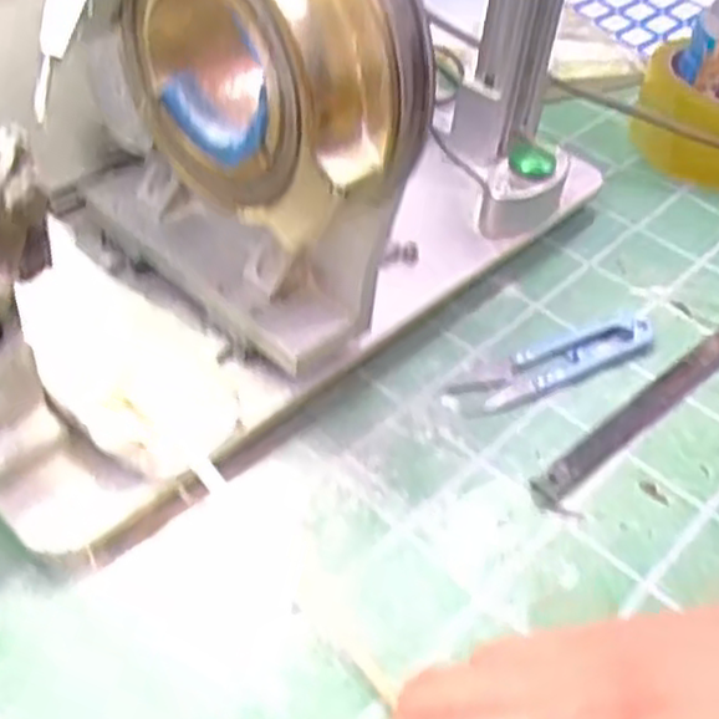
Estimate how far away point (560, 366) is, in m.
0.403
